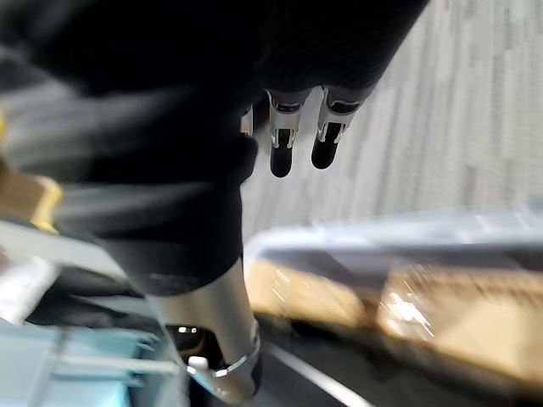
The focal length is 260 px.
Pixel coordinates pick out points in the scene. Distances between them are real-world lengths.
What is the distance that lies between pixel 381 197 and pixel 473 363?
62.9 centimetres

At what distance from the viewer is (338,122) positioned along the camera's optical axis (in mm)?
132

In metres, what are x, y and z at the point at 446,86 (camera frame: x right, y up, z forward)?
(0.477, 0.337, 0.670)

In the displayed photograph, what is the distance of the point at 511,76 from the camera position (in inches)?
21.08

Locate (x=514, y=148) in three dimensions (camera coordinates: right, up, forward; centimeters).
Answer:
(48.2, 12.7, 48.8)

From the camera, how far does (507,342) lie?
14.1cm

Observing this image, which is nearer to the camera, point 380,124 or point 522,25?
point 522,25

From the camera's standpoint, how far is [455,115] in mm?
620

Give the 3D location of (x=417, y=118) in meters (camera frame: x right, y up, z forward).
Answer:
(0.425, 0.267, 0.712)

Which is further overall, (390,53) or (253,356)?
(253,356)

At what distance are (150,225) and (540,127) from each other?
0.689 m

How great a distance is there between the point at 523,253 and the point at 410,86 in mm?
794

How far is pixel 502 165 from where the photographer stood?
0.497 metres

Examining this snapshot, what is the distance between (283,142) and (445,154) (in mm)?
620

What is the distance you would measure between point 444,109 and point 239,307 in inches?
31.06

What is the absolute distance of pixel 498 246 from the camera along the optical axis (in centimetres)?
15.6

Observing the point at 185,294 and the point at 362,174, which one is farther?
the point at 362,174

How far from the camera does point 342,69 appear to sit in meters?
0.068

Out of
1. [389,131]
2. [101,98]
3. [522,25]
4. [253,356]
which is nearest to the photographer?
[101,98]

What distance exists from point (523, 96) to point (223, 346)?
28.89 inches

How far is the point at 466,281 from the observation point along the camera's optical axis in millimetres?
165

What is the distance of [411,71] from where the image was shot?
78.2 cm

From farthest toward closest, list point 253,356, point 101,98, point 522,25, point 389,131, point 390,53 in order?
1. point 389,131
2. point 522,25
3. point 253,356
4. point 390,53
5. point 101,98
